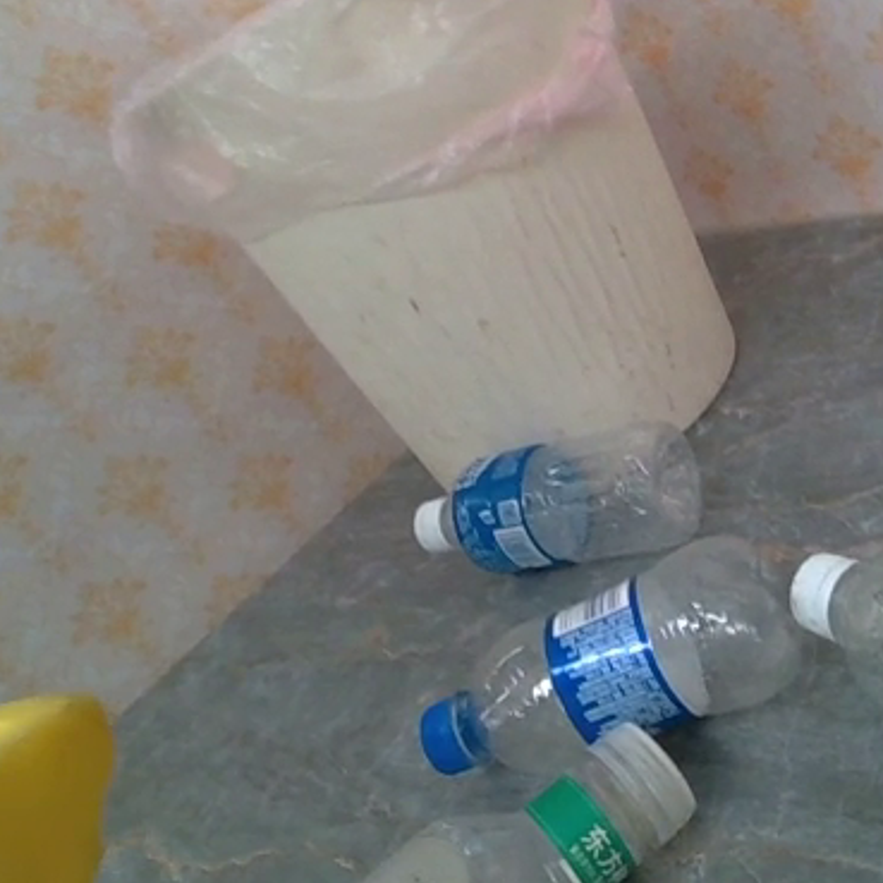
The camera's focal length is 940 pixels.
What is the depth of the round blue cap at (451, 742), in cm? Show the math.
Actual span: about 2.8 cm
Edge pixels: (438, 702), (461, 770)
Apparent span = sqrt((461 - 438)^2 + (770 - 702)^2) = 72 px
Distance = focal length * actual span / apparent span = 940 * 2.8 / 72 = 36.6 cm
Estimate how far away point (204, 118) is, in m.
0.429
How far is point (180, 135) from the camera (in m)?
0.443
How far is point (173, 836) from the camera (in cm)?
47.5
